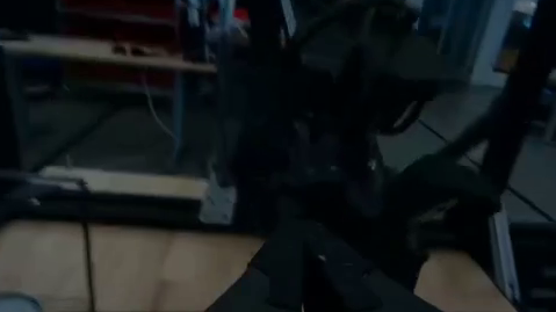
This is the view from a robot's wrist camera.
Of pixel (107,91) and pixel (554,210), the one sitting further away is pixel (107,91).
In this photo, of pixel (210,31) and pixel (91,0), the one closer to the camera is pixel (210,31).
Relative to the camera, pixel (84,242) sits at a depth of 52 cm.
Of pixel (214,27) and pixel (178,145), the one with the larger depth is pixel (178,145).
